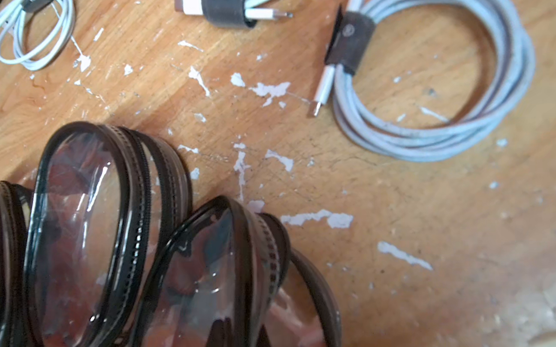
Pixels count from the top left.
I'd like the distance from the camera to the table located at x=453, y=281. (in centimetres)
10.7 centimetres or so.
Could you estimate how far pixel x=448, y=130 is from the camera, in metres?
It's roughly 0.112 metres from the lens.
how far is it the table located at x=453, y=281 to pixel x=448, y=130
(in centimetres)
About 5.0 centimetres.
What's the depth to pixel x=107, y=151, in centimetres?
Maybe 11.3 centimetres.
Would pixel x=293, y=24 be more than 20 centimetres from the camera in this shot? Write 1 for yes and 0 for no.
0
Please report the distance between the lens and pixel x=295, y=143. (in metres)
It's 0.132 metres away.
